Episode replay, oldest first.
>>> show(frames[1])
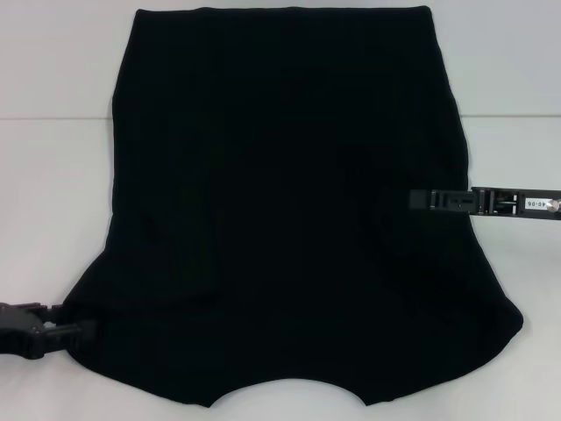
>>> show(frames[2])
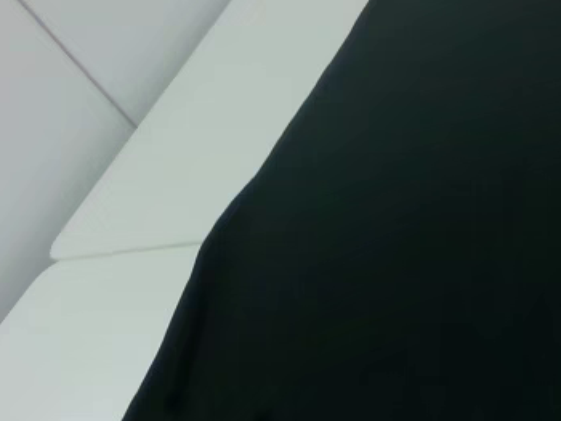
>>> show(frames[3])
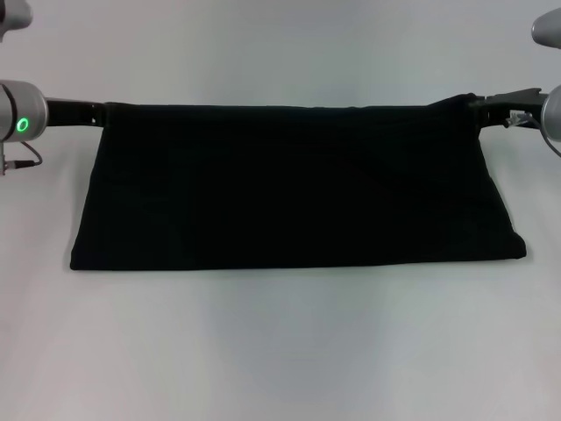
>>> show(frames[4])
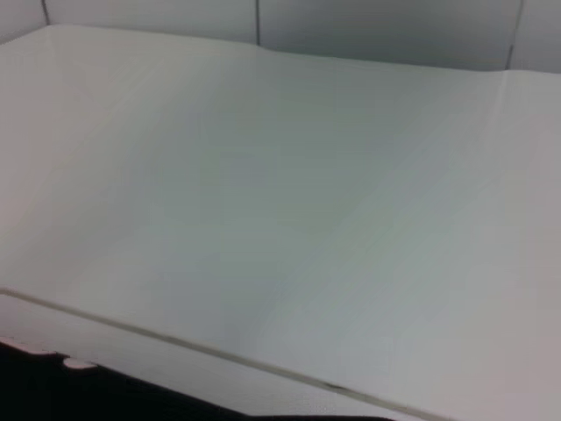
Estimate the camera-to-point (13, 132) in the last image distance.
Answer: About 61.8cm.
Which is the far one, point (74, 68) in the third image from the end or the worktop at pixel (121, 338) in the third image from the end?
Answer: Point (74, 68) in the third image from the end.
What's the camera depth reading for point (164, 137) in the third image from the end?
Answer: About 86.8cm.
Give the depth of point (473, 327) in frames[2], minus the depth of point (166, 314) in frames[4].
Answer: 6.0cm.
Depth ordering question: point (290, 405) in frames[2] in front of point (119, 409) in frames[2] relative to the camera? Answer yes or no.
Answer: Yes.
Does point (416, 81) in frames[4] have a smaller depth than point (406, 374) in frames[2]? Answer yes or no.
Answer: No.
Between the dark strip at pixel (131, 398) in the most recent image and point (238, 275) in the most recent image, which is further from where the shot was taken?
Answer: Point (238, 275) in the most recent image.
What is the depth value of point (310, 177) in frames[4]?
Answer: About 52.9cm.
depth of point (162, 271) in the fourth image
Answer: About 41.2cm.
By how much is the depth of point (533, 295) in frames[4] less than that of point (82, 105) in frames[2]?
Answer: 55.1cm.
